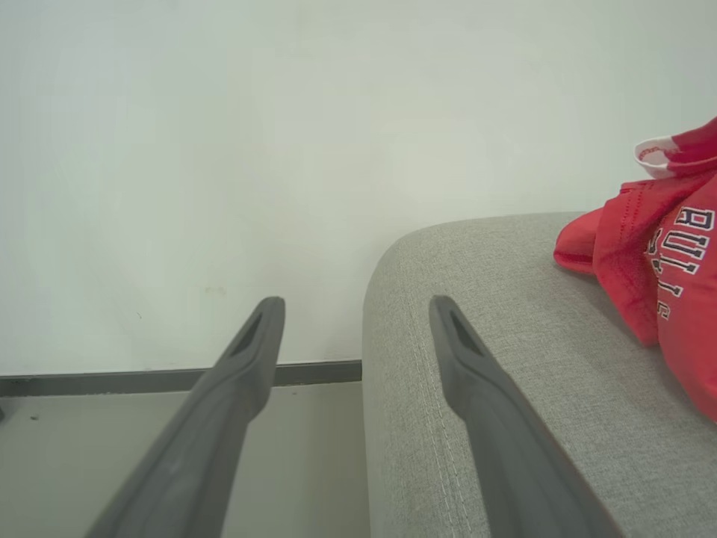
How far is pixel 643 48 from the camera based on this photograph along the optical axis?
40.1 centimetres

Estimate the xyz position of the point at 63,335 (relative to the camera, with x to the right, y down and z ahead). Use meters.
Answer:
(-0.498, 0.111, 0.612)

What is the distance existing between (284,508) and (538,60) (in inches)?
25.38

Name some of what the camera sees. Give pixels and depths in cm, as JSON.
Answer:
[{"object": "pale wall", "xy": [154, 149], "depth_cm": 46.7}, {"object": "seat", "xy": [491, 299], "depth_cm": 28.1}]

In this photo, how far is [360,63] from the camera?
420mm

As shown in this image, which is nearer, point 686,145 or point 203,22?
point 686,145

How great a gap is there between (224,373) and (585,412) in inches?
7.30

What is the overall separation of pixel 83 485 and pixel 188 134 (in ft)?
1.755

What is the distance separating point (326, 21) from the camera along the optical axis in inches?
15.79

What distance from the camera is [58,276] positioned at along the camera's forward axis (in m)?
0.557

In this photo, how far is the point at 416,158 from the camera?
46.9 centimetres

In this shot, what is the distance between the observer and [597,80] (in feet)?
1.375

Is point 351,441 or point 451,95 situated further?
point 351,441

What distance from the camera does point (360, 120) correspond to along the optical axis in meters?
0.448

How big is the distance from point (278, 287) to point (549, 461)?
1.741 feet

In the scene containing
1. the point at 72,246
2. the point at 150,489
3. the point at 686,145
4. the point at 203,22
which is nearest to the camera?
the point at 150,489

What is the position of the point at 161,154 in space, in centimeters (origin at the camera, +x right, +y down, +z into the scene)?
(-24.5, -14.2, 47.1)

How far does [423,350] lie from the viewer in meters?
0.262
